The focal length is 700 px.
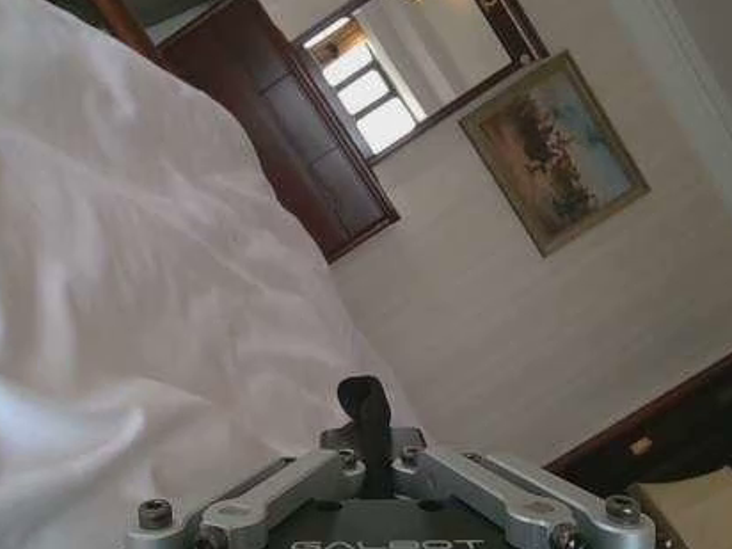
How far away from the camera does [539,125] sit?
345.0 centimetres

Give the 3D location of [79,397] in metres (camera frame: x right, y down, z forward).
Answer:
(-0.106, 0.046, 0.254)

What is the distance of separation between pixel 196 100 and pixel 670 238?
10.167ft

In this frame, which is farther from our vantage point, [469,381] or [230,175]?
[469,381]

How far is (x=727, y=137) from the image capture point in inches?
138.51

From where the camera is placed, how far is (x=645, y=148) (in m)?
3.51

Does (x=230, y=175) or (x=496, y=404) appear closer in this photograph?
(x=230, y=175)

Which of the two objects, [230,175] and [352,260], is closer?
[230,175]

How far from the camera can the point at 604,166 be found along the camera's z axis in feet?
11.48

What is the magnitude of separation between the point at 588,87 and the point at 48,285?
137.52 inches

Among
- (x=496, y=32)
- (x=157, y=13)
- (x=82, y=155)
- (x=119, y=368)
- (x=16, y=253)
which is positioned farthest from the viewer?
(x=496, y=32)

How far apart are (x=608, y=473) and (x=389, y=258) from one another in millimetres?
1549

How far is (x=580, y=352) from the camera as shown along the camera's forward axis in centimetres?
364.9

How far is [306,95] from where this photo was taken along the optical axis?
2927 millimetres

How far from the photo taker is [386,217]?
3.02 meters

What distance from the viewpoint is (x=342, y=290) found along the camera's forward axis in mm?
3525

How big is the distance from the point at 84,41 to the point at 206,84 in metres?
2.41

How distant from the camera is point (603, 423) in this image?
3.71m

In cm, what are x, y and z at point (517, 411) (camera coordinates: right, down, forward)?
(78.7, 71.2, 367.9)

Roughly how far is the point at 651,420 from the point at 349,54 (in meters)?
2.35

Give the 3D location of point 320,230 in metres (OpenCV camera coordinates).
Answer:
(-0.195, -0.190, 3.008)

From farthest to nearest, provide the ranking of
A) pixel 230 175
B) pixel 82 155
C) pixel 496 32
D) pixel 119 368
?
pixel 496 32
pixel 230 175
pixel 82 155
pixel 119 368

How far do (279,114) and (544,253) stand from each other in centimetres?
151.2
